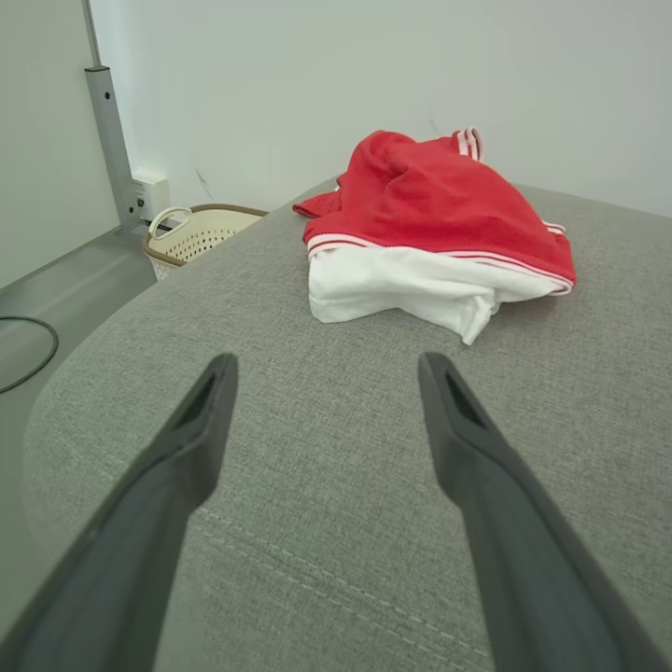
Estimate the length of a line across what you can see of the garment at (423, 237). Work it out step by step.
Real size: about 14.7 cm
Edges: (308, 256), (540, 219)
Apparent size = sqrt((540 - 308)^2 + (256 - 219)^2) = 235 px
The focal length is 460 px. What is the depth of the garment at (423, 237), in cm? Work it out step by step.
Distance = focal length * real size / apparent size = 460 * 14.7 / 235 = 28.8 cm
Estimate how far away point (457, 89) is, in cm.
63.3
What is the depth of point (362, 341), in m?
0.262
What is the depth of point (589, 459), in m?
0.203
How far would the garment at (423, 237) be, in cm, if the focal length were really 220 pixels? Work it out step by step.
Distance = focal length * real size / apparent size = 220 * 14.7 / 235 = 13.8 cm
